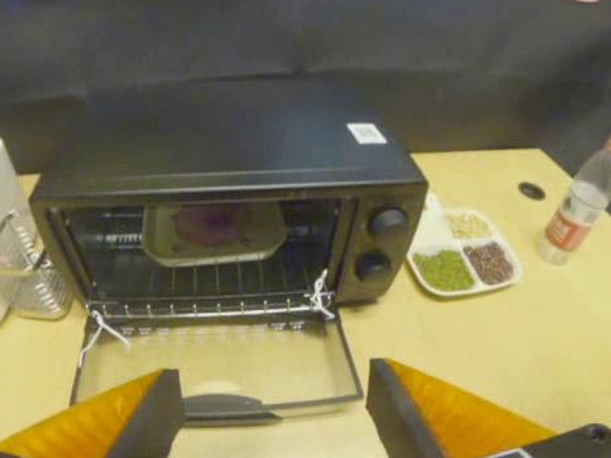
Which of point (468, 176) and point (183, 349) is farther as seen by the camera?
point (468, 176)

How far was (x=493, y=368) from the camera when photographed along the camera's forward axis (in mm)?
410

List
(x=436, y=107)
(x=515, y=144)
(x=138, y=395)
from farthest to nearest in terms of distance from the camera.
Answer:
(x=515, y=144)
(x=436, y=107)
(x=138, y=395)

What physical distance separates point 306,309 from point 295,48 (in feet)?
1.350

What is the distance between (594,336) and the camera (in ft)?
1.429

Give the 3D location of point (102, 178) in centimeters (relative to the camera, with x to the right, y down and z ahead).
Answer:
(-16.7, -4.5, 30.7)

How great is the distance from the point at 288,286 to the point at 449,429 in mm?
357

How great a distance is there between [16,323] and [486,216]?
2.249 feet

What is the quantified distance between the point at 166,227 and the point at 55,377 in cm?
23.5

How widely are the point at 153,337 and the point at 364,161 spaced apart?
0.994 ft

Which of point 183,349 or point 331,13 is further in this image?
point 331,13

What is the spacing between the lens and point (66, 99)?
1.684 ft

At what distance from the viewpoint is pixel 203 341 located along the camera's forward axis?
419mm

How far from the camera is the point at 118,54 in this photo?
487 millimetres

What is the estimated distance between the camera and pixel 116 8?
43.8 cm

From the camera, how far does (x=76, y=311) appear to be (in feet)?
1.406

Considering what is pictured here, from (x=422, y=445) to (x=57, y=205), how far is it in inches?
12.64

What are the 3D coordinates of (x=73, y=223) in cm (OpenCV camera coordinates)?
(-21.4, -0.2, 33.9)

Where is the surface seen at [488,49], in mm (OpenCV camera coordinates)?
(330, -343, 606)

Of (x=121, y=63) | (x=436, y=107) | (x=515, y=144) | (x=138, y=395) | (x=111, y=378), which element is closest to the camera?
(x=138, y=395)

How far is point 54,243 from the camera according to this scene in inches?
12.86

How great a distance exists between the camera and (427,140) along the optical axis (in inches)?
28.57

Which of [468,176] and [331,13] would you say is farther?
[468,176]
